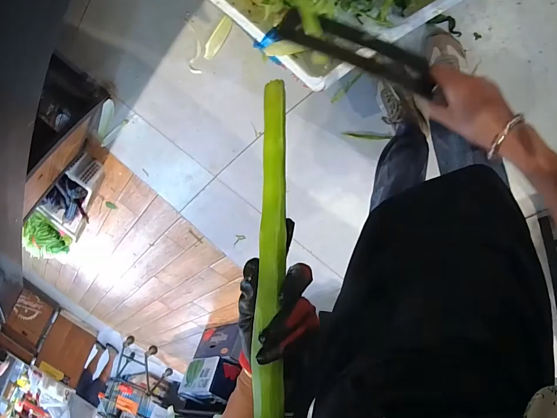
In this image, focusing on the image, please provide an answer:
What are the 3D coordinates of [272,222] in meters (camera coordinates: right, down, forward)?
(-0.006, 0.013, 0.327)

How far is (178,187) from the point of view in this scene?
4.954 ft

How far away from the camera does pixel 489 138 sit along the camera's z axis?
33.1 cm

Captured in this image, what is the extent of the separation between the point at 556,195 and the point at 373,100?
753mm

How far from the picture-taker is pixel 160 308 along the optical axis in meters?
2.48

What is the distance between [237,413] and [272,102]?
0.32 meters

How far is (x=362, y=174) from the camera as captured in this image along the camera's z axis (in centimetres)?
117.1

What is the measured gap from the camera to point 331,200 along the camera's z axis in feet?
4.17

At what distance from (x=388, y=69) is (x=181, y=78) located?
2.970ft

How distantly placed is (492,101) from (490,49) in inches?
23.53

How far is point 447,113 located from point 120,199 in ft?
5.33

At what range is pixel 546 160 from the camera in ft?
0.95

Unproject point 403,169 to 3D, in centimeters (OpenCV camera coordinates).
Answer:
(27.3, -9.2, 76.3)

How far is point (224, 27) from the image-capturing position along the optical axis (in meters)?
0.95

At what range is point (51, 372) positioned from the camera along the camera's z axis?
113.56 inches

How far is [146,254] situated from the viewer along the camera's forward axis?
6.446ft

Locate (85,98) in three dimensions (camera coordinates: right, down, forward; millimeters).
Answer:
(-724, -432, 1170)
